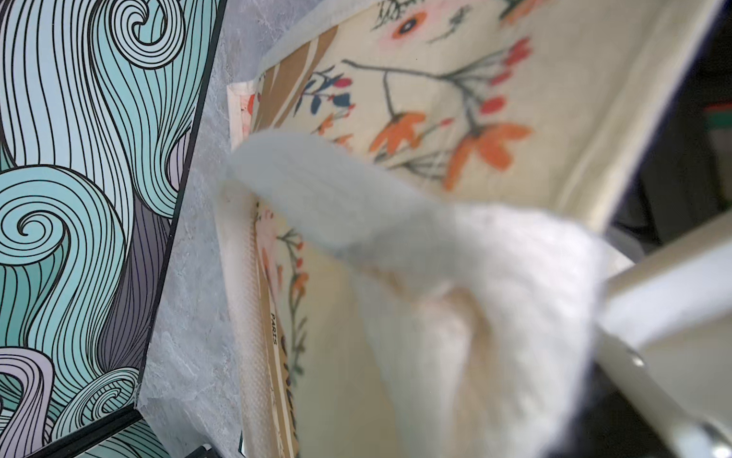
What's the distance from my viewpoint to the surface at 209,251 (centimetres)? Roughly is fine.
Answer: 51 centimetres
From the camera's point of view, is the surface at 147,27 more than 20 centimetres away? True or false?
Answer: true
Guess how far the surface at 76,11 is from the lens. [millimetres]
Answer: 336 millimetres
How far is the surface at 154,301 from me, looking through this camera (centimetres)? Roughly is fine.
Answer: 60 centimetres
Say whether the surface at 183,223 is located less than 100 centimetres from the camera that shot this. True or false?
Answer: true
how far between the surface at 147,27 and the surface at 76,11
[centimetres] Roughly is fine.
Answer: 8 centimetres
